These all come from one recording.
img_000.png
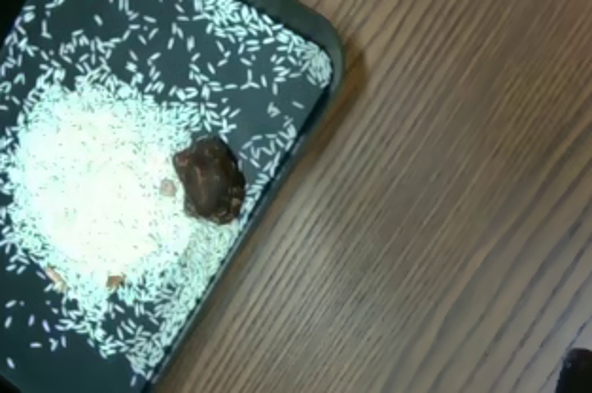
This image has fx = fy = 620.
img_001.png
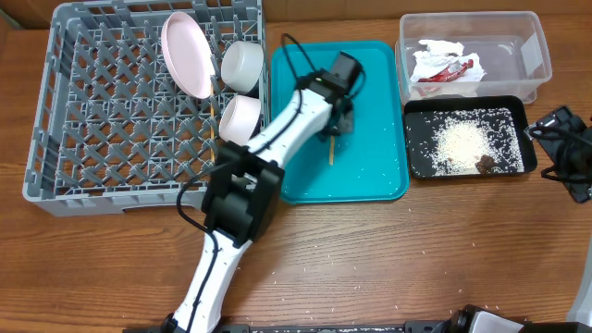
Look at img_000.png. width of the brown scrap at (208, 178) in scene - 0.03 meters
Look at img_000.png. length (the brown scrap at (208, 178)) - 0.05 meters
